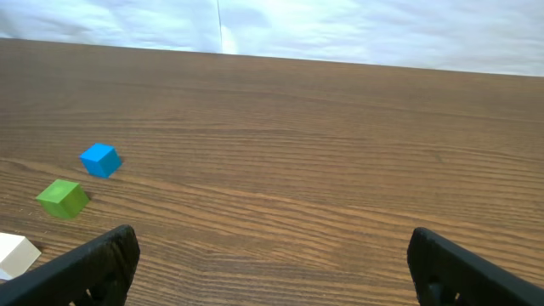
on the wrist cam picture how far up or down is the white cube at (19, 253) from where the fingers aim
Answer in inches. -> 4.0 inches down
how far forward must the claw go to be level with the white cube at (19, 253)
Answer in inches. -> 3.3 inches
Hey, is the blue cube at (100, 161) within 5.2 inches of your fingertips right now? Yes or no? -> no
How far in the gripper's pointing direction does the green cube at (63, 199) lie beyond the fingertips? Answer in inches. -> 5.2 inches
On which side, left or right, of the fingers is the green cube at (63, 199)? -> left
Gripper needs to go left or right to reach the white cube at (19, 253)? -> left
